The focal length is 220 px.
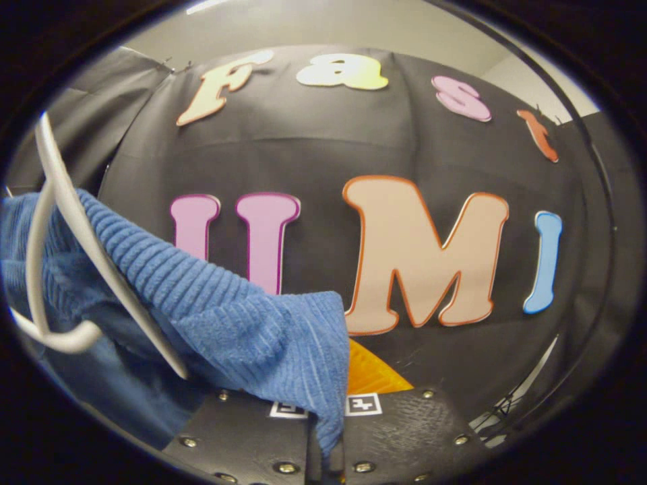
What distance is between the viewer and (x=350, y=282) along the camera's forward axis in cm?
33.5

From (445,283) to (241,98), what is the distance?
2.119ft

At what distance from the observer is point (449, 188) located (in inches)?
13.36

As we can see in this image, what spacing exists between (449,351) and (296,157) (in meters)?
0.518

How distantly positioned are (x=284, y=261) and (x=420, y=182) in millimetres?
281

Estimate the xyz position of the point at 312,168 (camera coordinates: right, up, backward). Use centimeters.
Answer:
(-1.9, 14.5, -35.2)

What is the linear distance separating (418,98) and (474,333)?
0.636 meters

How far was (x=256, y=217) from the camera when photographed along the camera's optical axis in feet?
1.168

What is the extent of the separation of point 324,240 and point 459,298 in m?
0.277

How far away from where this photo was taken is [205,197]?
14.89 inches

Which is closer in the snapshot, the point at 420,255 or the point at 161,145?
the point at 420,255

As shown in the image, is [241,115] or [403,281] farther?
[241,115]

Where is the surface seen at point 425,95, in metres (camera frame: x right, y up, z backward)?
(0.270, 0.449, -0.398)

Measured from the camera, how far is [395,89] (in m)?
0.393

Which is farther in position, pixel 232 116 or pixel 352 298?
pixel 232 116

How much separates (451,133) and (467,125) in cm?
9.6

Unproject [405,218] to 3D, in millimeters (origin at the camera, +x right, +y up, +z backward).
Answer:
(128, 43, -319)

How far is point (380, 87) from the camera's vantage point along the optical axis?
39.3cm

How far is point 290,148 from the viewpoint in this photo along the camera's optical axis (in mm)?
362

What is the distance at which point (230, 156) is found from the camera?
1.232 feet

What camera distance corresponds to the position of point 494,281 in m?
0.330
